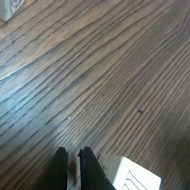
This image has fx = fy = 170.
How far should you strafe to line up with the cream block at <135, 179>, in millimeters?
right: 35mm
